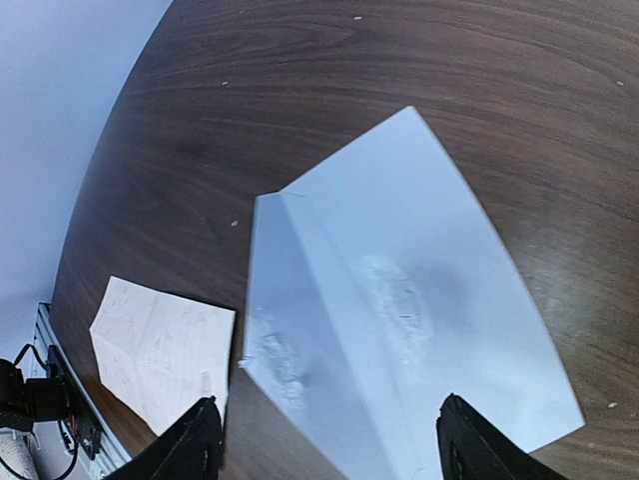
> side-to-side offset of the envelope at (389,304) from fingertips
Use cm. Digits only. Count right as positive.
+3.6
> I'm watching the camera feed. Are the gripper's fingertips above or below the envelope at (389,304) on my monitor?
below
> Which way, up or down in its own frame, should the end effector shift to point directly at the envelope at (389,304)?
down
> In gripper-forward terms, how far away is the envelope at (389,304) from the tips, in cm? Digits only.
9.8
